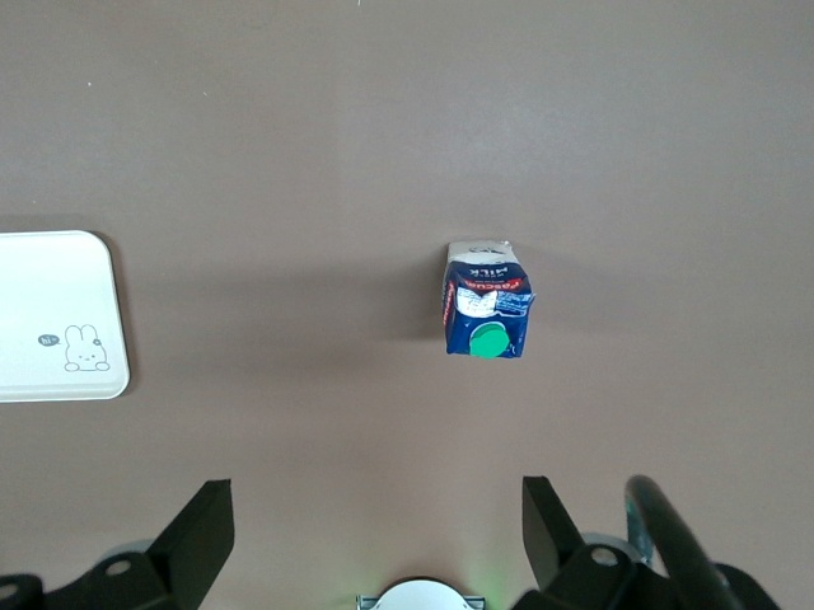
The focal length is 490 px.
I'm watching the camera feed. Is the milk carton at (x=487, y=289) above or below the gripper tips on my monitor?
above
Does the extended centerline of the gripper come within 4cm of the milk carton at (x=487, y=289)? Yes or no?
no
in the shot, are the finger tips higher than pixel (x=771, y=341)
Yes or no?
no
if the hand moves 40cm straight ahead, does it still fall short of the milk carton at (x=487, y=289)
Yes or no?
no
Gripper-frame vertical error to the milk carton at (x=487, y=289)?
up 4.5cm
